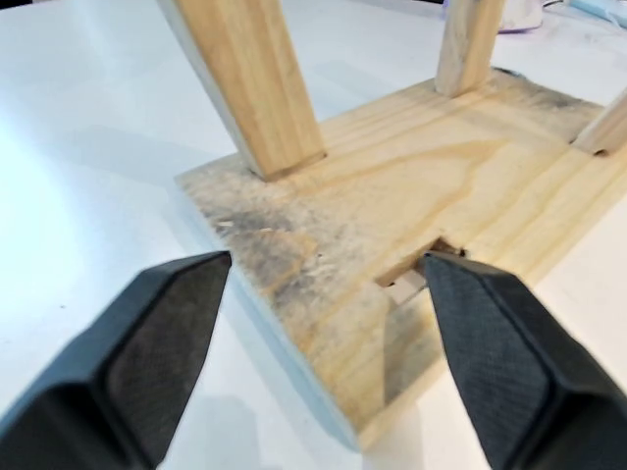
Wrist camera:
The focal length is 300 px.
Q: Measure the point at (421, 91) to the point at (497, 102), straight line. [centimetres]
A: Straight line: 5.2cm.
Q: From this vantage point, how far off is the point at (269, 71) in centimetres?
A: Somewhere near 14.0cm.
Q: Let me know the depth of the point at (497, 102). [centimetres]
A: 20.5cm or so.
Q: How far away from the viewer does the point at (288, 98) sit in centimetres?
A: 15.1cm from the camera.
